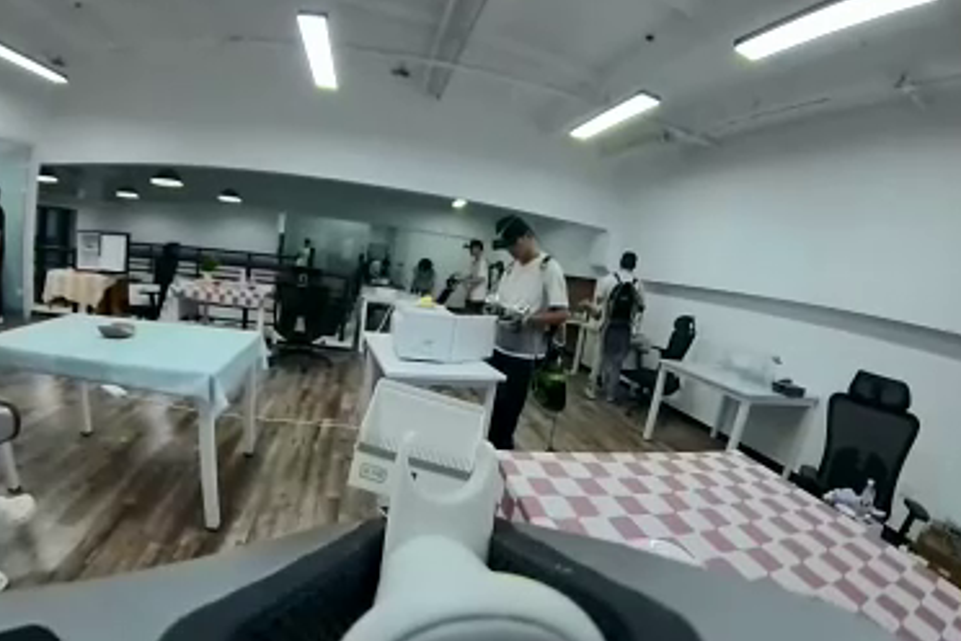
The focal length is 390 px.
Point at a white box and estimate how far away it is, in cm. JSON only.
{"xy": [422, 334], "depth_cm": 191.3}
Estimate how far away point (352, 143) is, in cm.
402.7
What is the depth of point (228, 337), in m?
1.871
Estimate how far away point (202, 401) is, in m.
1.342
